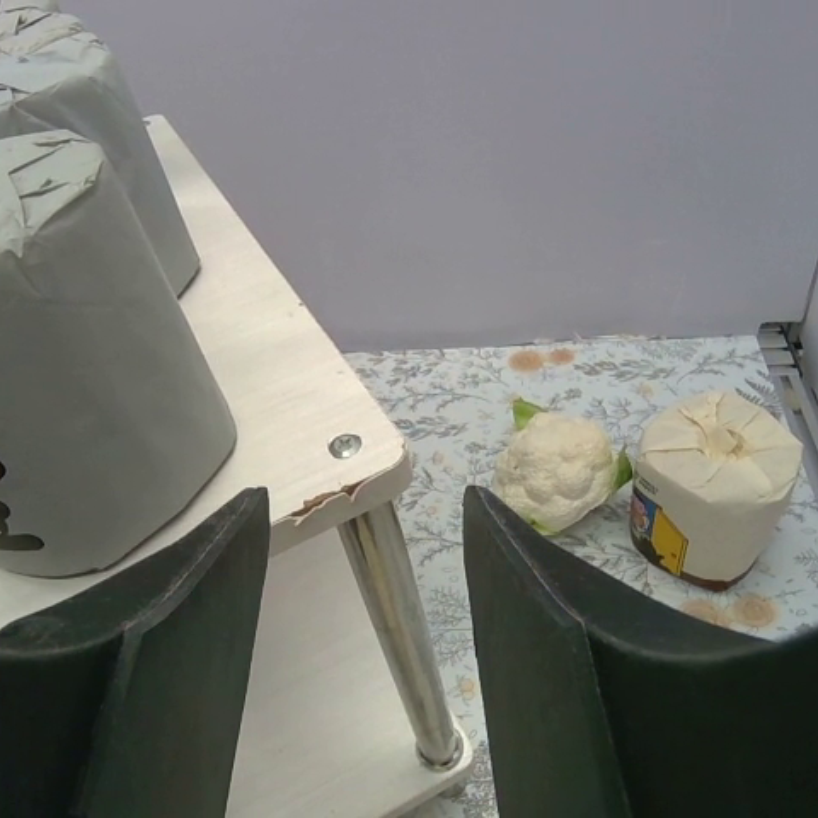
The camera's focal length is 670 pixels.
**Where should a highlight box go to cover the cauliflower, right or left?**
right

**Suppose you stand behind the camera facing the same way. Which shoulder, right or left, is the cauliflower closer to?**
right

